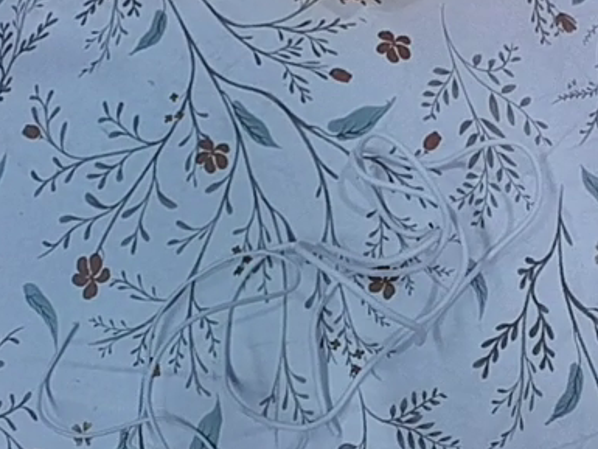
Which of the spot at (187, 24) or the spot at (196, 395) is the shorter distance from the camera? The closer one is the spot at (196, 395).
Are the camera and the spot at (128, 381) separated by more than 8.5 cm? Return a boolean. True
Compute the depth of the spot at (134, 128) in camera coordinates. Close to 22.6 cm.
How far back from the lens is the spot at (106, 171)? Close to 22.3 cm.
Range to the spot at (446, 219)? It's 21.4 cm away.
Camera distance of the spot at (417, 6)? The camera is 23.4 cm from the spot at (417, 6).
